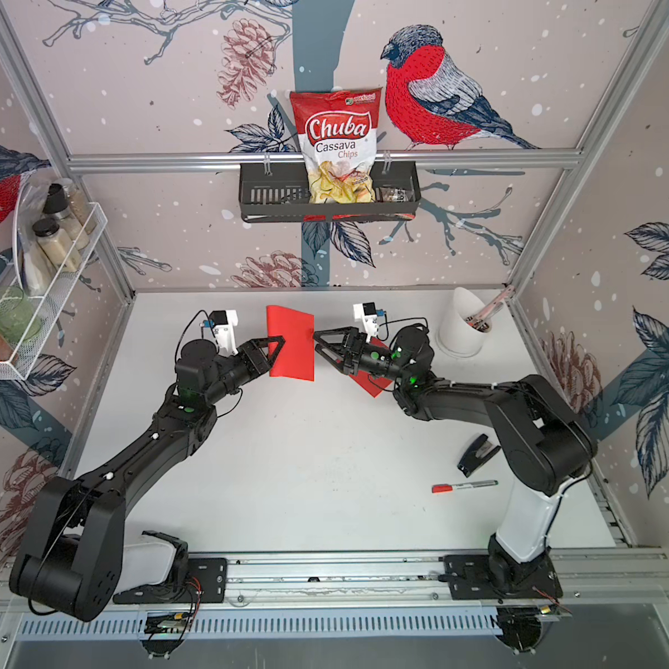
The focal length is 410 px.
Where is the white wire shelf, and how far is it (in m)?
(19, 326), 0.671 m
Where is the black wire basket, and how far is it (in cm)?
(269, 192), 95.6 cm
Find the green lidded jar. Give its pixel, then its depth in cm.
(9, 314), 71.9 cm
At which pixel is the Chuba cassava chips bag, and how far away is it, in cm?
(337, 126), 80.9 cm
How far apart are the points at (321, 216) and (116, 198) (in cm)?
55.7
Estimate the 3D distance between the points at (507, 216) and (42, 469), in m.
1.309
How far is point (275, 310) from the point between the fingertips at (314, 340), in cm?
10.2
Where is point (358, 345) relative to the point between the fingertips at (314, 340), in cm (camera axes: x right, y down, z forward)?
8.2, 0.7, -6.3
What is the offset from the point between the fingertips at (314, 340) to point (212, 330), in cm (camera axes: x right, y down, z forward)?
-19.2, -2.4, -9.1
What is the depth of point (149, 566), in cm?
58.5
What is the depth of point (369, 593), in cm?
73.7
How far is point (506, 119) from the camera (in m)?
0.913
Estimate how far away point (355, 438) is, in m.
0.928
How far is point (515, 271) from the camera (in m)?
1.221
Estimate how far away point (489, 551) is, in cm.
69.1
